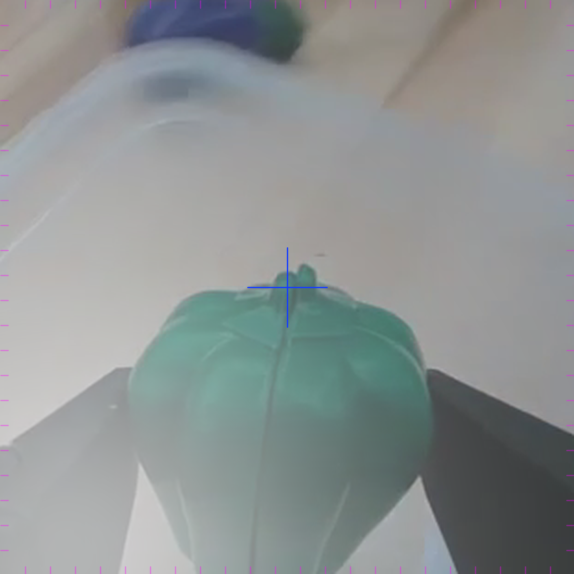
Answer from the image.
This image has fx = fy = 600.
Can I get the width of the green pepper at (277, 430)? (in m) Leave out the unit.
0.044

